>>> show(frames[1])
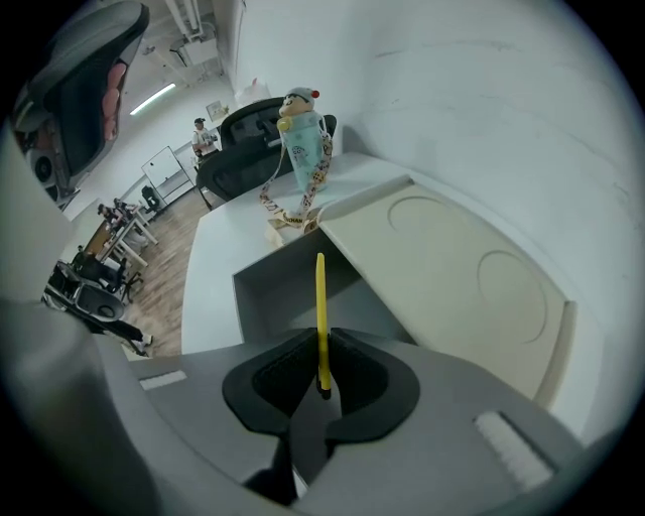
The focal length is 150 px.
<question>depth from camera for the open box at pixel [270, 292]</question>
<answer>18.5cm.</answer>
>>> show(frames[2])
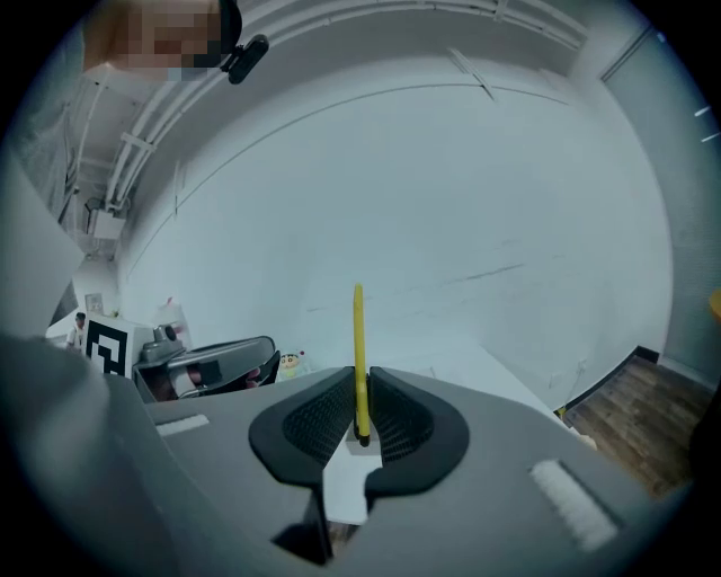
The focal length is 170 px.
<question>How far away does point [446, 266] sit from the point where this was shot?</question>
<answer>64.9cm.</answer>
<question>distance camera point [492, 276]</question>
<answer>60.9cm.</answer>
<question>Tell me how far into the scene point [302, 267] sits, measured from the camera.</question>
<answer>77.5cm.</answer>
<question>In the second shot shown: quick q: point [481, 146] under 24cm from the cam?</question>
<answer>No.</answer>
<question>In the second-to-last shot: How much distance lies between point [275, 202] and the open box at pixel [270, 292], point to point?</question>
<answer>25.2cm.</answer>
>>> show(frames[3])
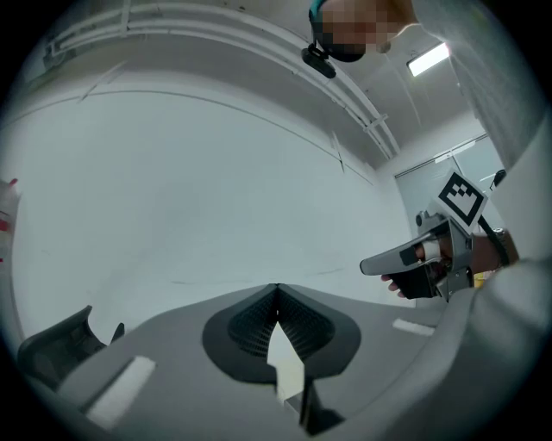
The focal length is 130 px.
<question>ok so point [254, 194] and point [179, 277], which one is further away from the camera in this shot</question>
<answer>Point [254, 194].</answer>
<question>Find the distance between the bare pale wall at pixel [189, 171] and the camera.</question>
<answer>53.1cm.</answer>
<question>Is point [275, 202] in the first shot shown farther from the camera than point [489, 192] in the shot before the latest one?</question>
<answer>No.</answer>
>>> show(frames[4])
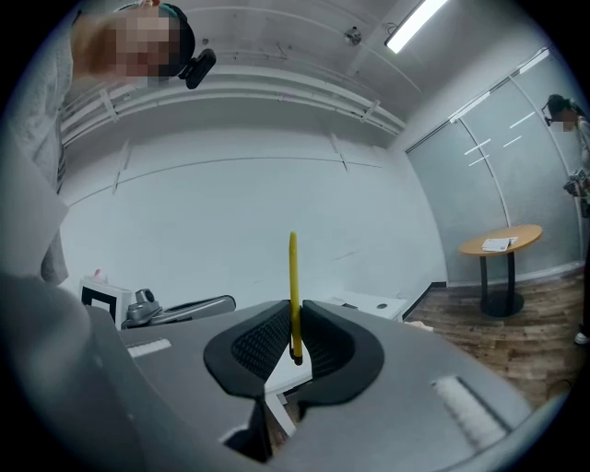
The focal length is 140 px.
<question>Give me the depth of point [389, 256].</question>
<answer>146.2cm.</answer>
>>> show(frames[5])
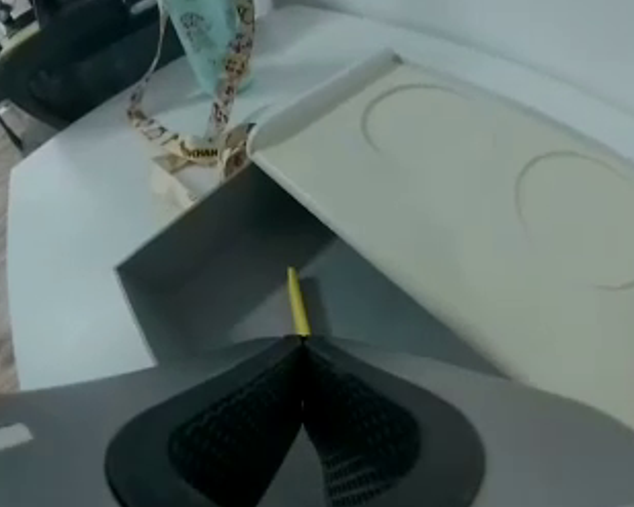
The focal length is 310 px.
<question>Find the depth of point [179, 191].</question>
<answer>24.9cm.</answer>
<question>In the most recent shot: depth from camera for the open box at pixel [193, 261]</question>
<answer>20.3cm.</answer>
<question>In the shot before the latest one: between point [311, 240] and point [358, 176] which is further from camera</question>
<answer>Point [358, 176].</answer>
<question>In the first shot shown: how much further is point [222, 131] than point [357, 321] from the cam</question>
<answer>20.2cm.</answer>
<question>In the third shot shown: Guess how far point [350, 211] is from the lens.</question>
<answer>109.5cm.</answer>
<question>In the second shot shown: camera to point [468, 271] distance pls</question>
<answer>63.1cm.</answer>
